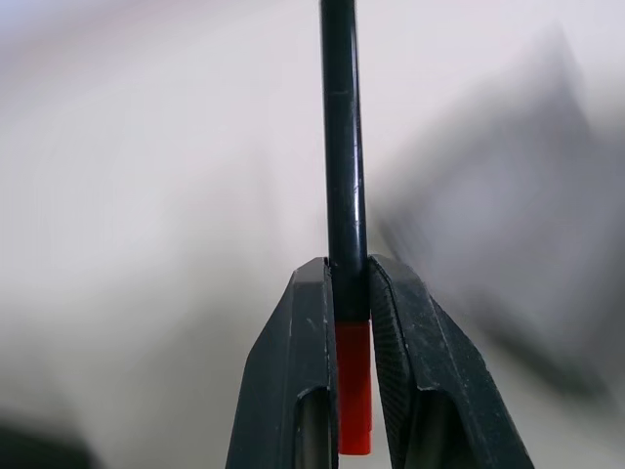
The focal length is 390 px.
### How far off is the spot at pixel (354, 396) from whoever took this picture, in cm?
It's about 9.5 cm away.

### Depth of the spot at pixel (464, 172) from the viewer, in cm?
That's 23.0 cm.

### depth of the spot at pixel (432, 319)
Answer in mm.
About 69 mm.

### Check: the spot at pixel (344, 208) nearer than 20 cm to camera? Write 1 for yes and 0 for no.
1

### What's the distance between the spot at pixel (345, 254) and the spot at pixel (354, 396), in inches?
It comes to 1.4 in.

